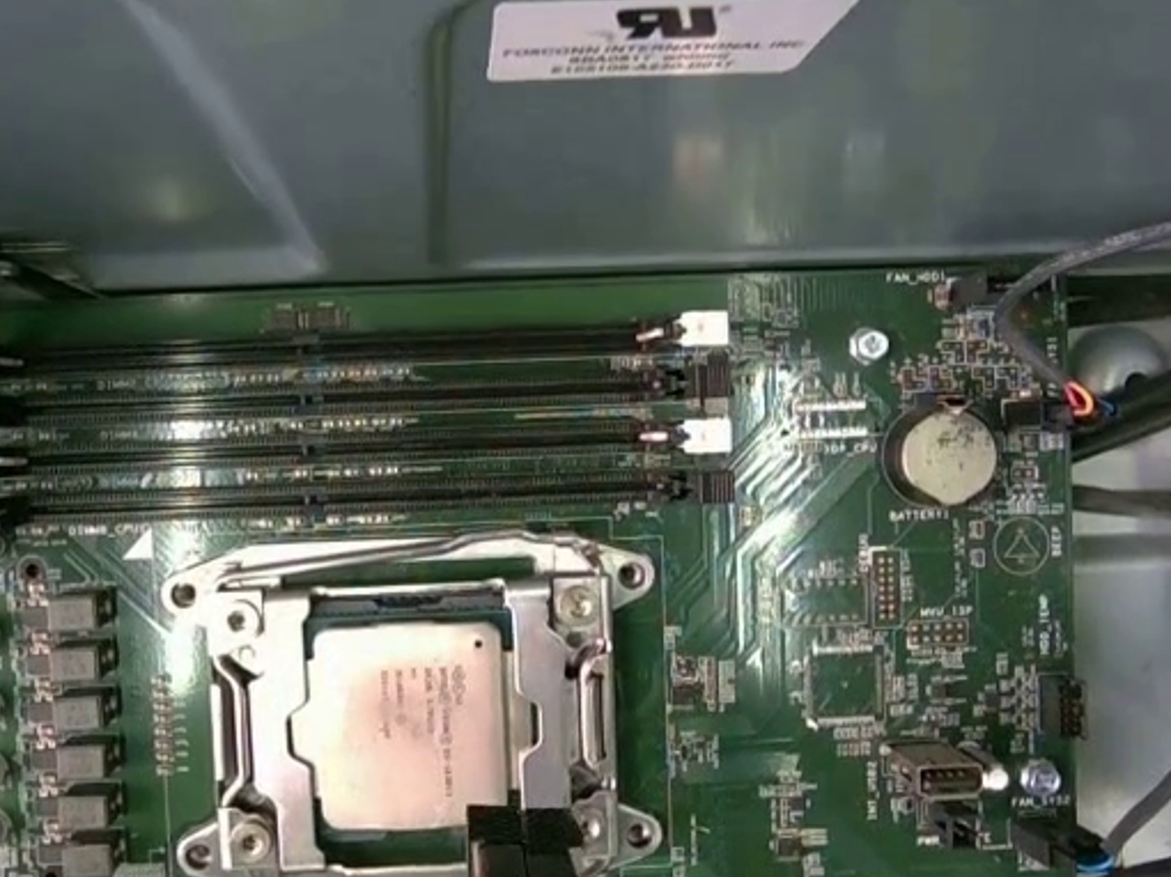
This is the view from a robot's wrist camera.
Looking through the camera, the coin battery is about nineteen centimetres away.
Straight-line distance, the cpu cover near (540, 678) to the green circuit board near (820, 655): six centimetres.
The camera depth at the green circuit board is nineteen centimetres.
